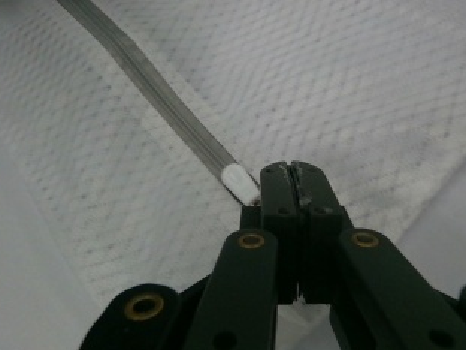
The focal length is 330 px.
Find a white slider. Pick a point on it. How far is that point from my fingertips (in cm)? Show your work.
Where the fingertips would meet: pixel (295, 198), depth ≈ 11.2 cm
White slider: pixel (235, 178), depth ≈ 12.6 cm
Forward = object depth − fingertip depth = 12.6 − 11.2 = 1.4 cm
Right of the fingertips ≈ -2.2 cm
Down from the fingertips ≈ -0.7 cm
Straight-line distance = √(forward² + right² + down²) = √(1.4² + (-2.2)² + (-0.7)²) = 2.7 cm
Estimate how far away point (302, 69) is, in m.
0.153
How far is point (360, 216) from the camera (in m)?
0.120
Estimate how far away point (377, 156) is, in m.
0.129
